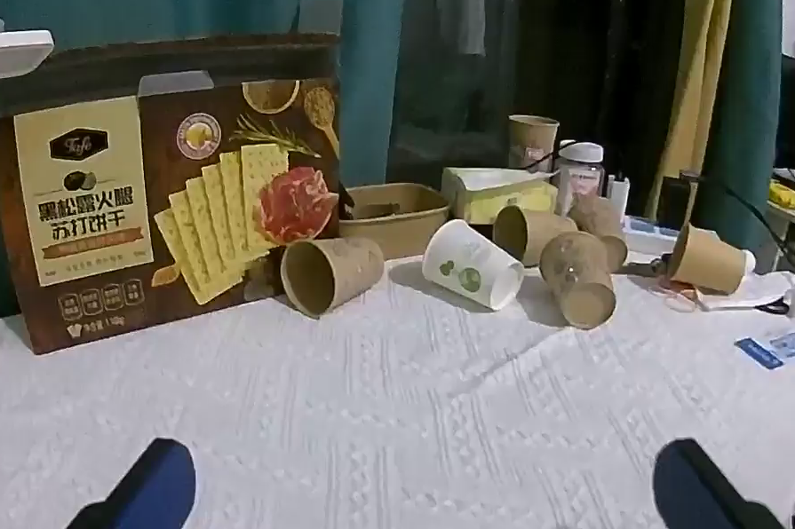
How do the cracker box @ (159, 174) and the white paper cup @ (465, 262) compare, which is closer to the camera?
cracker box

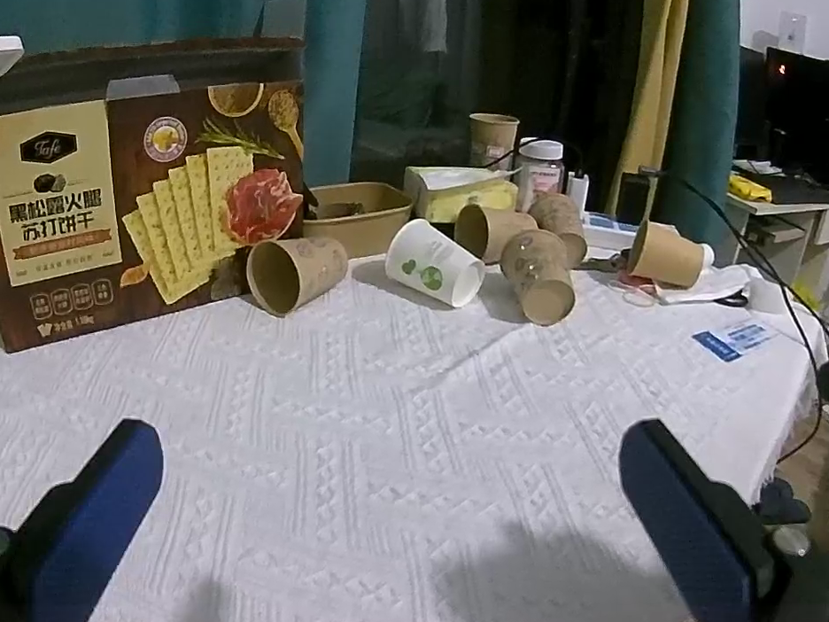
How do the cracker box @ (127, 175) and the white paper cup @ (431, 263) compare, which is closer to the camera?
cracker box

